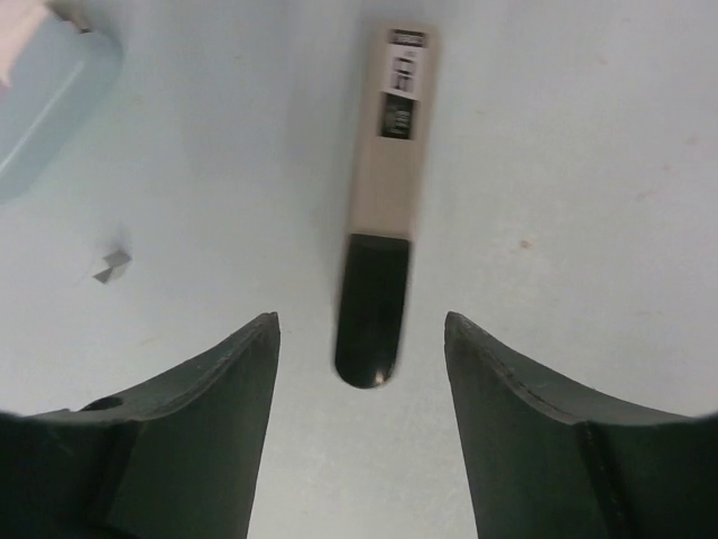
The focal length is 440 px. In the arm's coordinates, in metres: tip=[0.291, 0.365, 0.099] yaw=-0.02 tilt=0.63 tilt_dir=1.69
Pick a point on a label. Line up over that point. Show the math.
Label: pixel (402, 67)
Where the gripper would land: (363, 293)
Error right in the image ≈ 0.013 m
Error up in the image ≈ 0.084 m
Image right, in the arm's axes = (cos(yaw), sin(yaw)) = (cos(-0.02), sin(-0.02)) = (1.000, -0.020)
Image up, in the arm's axes = (-sin(yaw), cos(yaw)) = (0.020, 1.000)
Move = error right × image right + error up × image up = 0.013 × (1.000, -0.020) + 0.084 × (0.020, 1.000) = (0.015, 0.084) m
New position = tip + move = (0.291, 0.365) + (0.015, 0.084) = (0.306, 0.449) m
Length of the move = √(0.015² + 0.084²) = 0.085 m
Lined up to begin with (within 0.02 m)? 0.085 ≥ 0.02, so no
